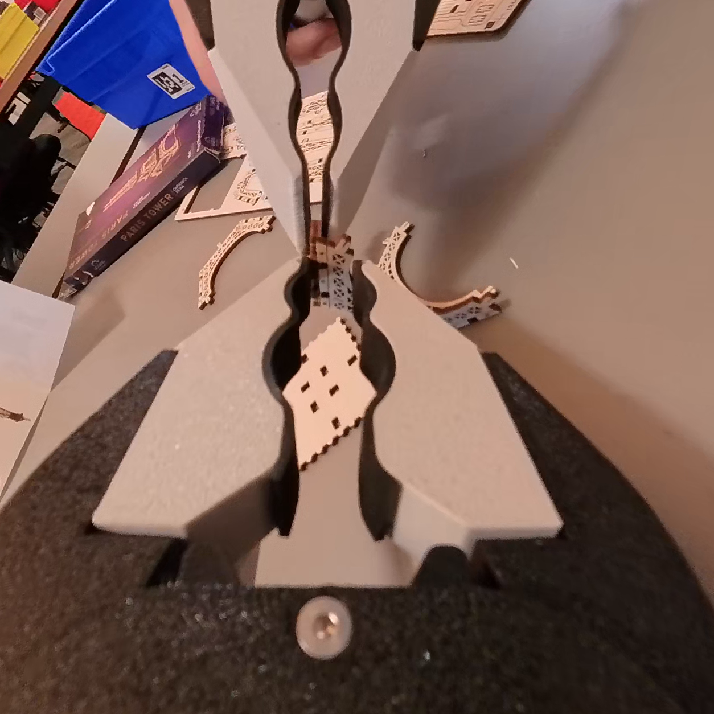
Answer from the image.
distance camera to the spot at pixel (470,374) (m): 0.09
distance between the spot at pixel (470,374) and the gray table at (669,239) (m): 0.09
farther one between the purple box at (148,204) and the square wooden plate at (329,393): purple box
far object the spot at pixel (207,475) vs the gray table at (669,239): gray table at (669,239)
viewer distance to the spot at pixel (628,652) (m): 0.06
the spot at pixel (145,611) camera range (m): 0.05
shallower of the spot at pixel (686,204) and the spot at pixel (499,205): spot at pixel (686,204)
